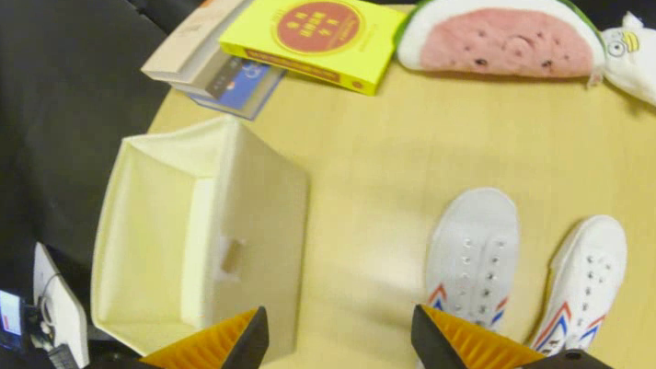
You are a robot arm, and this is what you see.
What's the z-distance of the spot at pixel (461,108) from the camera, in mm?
Approximately 352 millimeters.
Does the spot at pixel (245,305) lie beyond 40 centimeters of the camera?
No.
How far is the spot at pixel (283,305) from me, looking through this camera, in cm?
Approximately 29.6 centimeters.
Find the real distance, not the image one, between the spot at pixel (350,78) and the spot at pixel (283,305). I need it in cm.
Approximately 33.3 centimeters.
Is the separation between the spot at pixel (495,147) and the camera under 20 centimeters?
No.
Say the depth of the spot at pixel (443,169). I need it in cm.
Approximately 33.1 centimeters.
